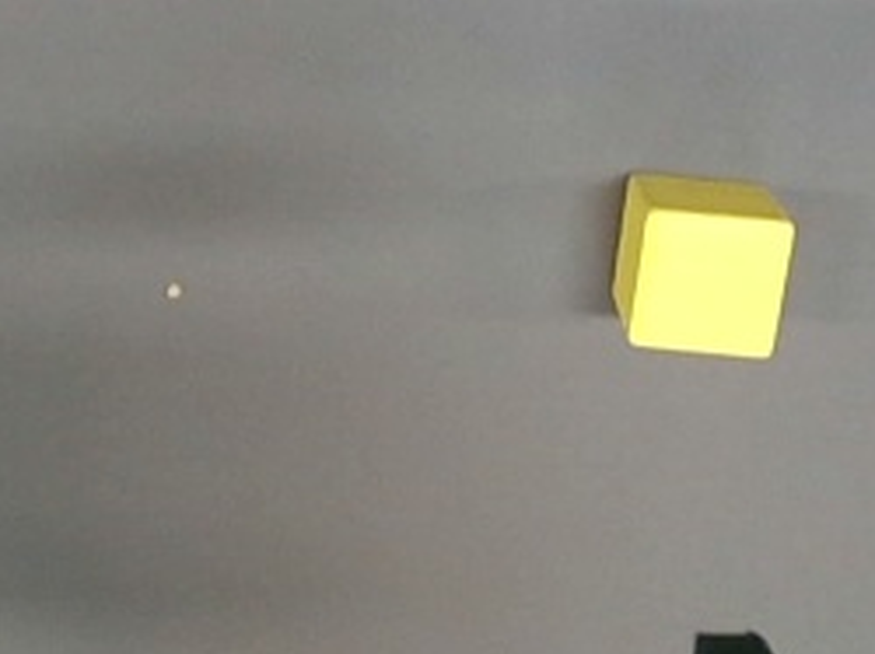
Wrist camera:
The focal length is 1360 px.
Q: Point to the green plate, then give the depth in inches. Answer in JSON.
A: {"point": null, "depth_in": null}
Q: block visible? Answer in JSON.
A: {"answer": true}
